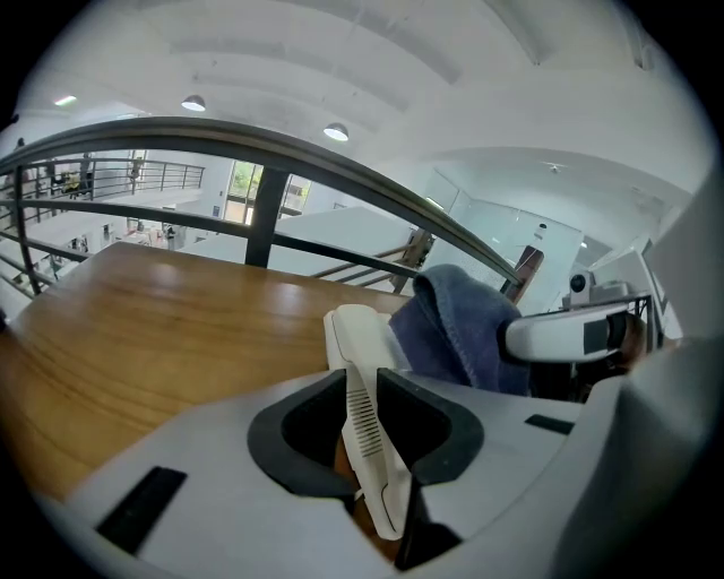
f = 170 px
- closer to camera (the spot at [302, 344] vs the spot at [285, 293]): The spot at [302, 344]
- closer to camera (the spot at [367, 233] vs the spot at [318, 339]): The spot at [318, 339]
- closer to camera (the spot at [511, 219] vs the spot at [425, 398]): The spot at [425, 398]
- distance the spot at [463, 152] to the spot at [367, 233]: 240.7 cm
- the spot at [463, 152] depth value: 229.9 cm
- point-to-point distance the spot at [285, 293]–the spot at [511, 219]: 540.6 cm
